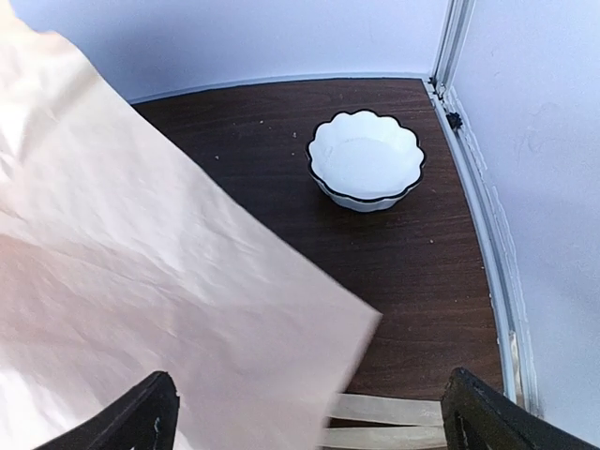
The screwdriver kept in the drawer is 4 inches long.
Query: closest to cam between pixel (275,183) and the point @ (386,410)?
Result: The point @ (386,410).
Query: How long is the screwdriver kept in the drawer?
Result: 4 inches
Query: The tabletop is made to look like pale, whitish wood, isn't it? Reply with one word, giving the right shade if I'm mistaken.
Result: Dark
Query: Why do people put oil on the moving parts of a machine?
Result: Oil reduces friction and wear so the parts move smoothly.
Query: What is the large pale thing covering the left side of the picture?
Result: A pale pinkish sheet
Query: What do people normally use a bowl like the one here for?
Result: It is normally used for holding or serving food.
